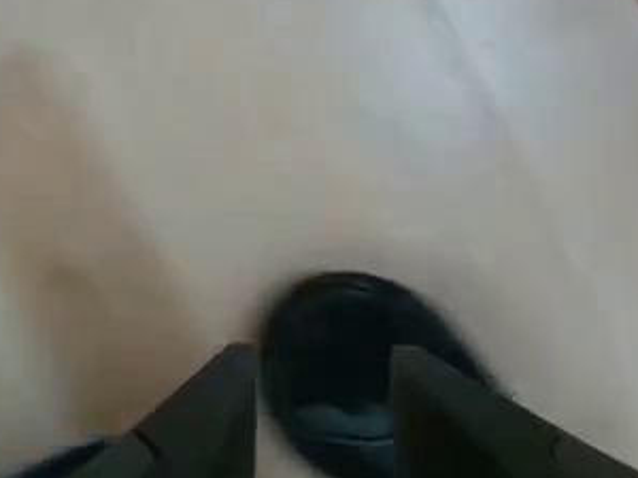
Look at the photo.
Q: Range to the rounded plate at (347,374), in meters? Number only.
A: 0.177
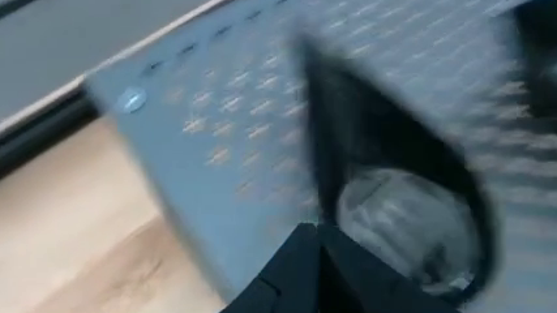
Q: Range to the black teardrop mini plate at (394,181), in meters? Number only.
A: 0.135
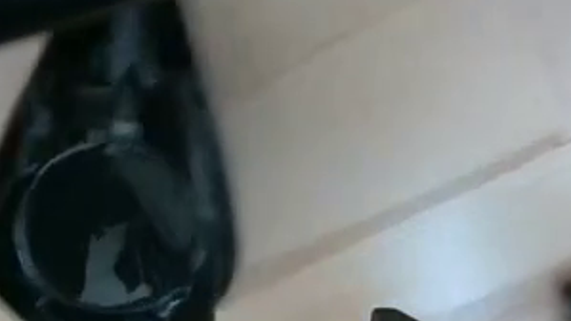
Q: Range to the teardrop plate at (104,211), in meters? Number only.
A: 0.119
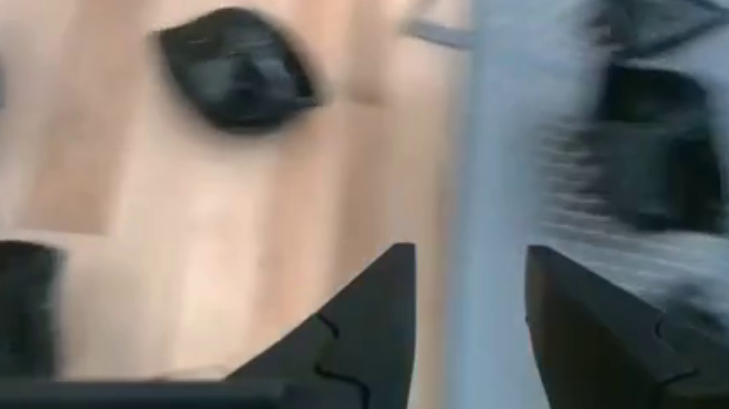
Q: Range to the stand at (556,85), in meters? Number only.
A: 0.285
